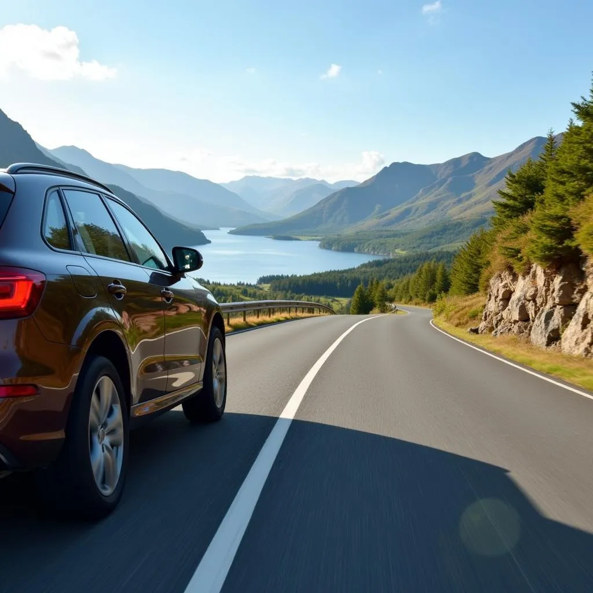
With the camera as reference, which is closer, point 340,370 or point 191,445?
point 191,445

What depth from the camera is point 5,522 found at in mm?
3471

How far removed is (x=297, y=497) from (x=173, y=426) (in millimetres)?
2410

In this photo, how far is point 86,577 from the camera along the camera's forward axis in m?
2.82

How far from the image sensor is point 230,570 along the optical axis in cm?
291

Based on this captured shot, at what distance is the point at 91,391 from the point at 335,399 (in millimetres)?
4934

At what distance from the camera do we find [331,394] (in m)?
8.34

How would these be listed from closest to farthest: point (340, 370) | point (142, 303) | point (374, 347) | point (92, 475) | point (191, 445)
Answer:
point (92, 475)
point (142, 303)
point (191, 445)
point (340, 370)
point (374, 347)

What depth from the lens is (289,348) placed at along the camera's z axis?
15117 mm

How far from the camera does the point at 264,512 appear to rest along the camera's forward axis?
371cm

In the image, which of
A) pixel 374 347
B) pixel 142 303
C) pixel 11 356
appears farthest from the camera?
pixel 374 347

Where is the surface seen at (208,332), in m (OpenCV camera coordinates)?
(-0.80, 0.33, 5.93)

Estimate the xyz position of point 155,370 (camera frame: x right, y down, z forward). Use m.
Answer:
(-0.97, 0.51, 4.48)

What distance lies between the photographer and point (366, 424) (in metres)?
6.45

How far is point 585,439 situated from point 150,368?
4173mm

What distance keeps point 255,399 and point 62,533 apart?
440 cm

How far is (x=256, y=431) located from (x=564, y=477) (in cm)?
261

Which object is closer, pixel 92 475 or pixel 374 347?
pixel 92 475

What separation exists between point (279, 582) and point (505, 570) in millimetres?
1062

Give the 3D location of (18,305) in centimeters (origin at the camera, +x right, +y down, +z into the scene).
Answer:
(-122, 4, 288)

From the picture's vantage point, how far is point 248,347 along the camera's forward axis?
1509 cm

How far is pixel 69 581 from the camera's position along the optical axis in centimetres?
278

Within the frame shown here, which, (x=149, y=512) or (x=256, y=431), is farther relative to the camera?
(x=256, y=431)
